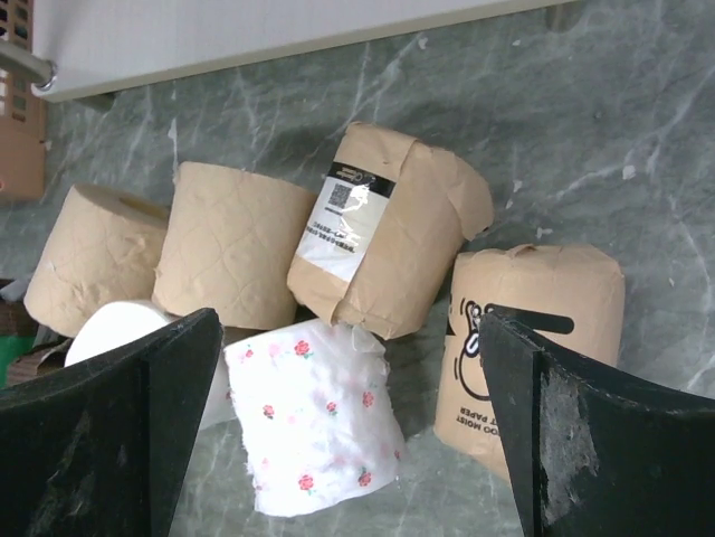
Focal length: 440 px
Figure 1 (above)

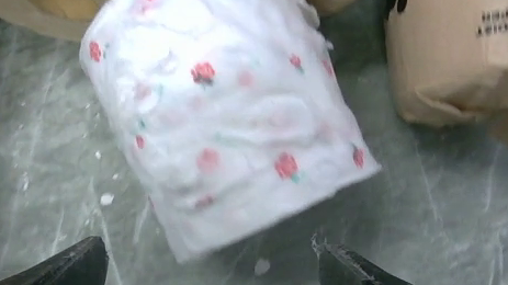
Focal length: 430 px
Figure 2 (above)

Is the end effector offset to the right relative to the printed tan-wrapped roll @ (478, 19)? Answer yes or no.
no

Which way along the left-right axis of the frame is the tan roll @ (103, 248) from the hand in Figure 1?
left

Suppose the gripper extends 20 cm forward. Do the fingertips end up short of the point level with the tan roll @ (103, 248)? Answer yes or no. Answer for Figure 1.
no

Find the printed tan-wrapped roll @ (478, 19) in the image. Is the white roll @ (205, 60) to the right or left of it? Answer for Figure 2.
left

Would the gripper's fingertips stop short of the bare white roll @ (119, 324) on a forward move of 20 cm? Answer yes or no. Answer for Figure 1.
no

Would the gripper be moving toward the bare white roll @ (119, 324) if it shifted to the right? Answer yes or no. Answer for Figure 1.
no

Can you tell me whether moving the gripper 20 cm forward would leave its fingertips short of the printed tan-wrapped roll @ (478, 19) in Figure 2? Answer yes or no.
no

